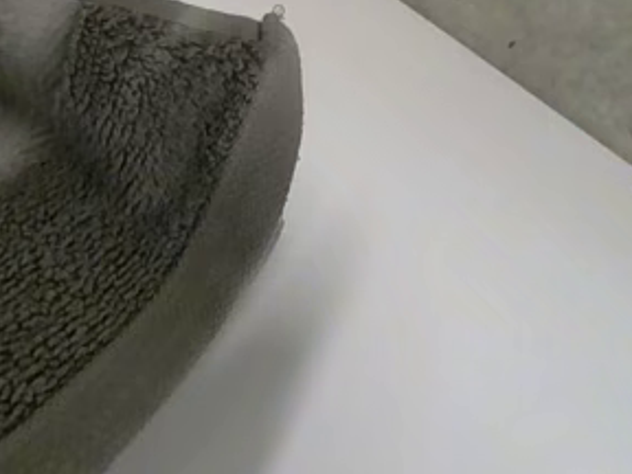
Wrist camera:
I want to know how far point (521,34) is from the camera. Roughly is fine. Answer: 579 mm
Could you estimate how far point (404,3) is from the camera? Roughly is fine. Answer: 589 mm
So how far is point (404,3) from point (321,99)? Roughly is fine. Answer: 221 mm
If you measured from the camera, would point (556,167) or point (297,360) be closer? Answer: point (297,360)
Next, the distance between point (521,34) and point (409,448). Roughly is fine. Answer: 394 mm
Point (321,99) — depth? Roughly is fine. Answer: 397 mm
Which sits in front relative to the camera, point (409,448) or point (595,145)? Answer: point (409,448)
